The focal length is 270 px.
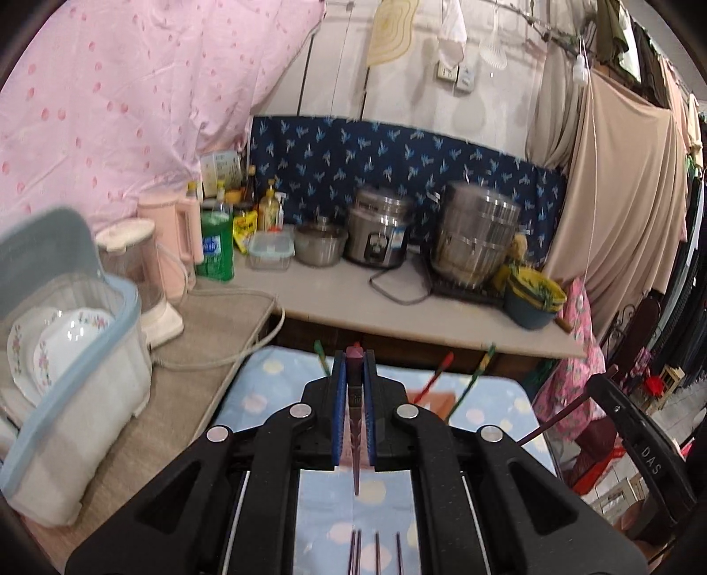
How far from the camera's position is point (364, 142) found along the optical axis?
0.987 metres

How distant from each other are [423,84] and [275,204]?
837 mm

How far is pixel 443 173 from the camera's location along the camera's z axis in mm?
1011

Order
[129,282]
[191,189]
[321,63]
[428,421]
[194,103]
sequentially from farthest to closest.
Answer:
[321,63], [191,189], [194,103], [129,282], [428,421]

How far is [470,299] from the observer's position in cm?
85.9

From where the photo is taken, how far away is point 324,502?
1.031 ft

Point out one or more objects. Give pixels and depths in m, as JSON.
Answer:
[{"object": "dotted blue cloth", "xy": [274, 389], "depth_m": 0.494}, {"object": "counter", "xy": [336, 305], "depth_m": 0.729}, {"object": "pink holder", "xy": [435, 398], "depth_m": 0.378}, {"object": "green bottle", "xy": [217, 248], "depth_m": 0.653}, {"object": "steamer pot", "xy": [477, 235], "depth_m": 0.760}, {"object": "rice cooker", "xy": [380, 235], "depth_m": 0.882}]

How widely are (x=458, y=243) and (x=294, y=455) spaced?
828 millimetres

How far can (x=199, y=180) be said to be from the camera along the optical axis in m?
0.836

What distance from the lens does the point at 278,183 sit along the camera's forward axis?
1.134 metres

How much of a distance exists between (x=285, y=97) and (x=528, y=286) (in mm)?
1246

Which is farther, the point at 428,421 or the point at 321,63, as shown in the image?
the point at 321,63

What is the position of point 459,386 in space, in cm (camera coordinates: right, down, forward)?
(24.5, 23.1, 57.1)

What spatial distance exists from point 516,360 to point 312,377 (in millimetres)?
743

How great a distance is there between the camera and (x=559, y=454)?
73.3 cm

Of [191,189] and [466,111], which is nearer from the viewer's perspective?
[191,189]

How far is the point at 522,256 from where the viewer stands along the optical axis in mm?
901

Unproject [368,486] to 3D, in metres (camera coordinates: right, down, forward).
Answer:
(0.023, 0.317, 0.347)
